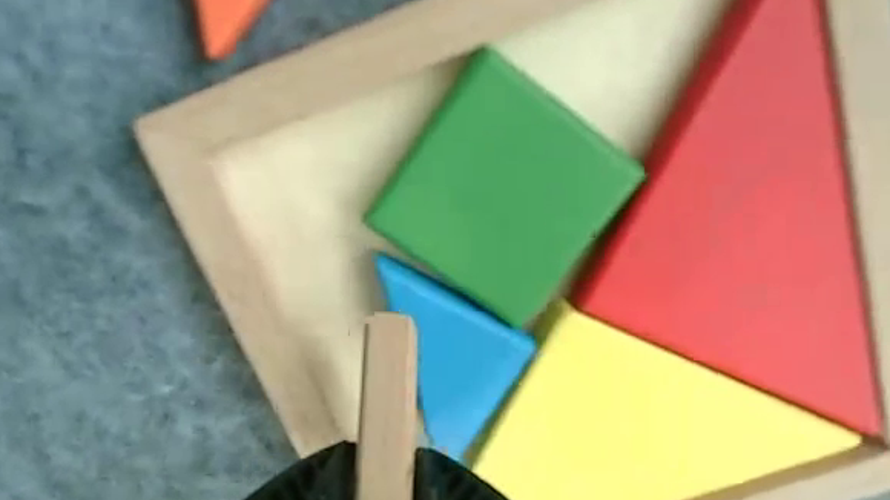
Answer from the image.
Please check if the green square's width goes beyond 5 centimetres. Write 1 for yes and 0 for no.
0
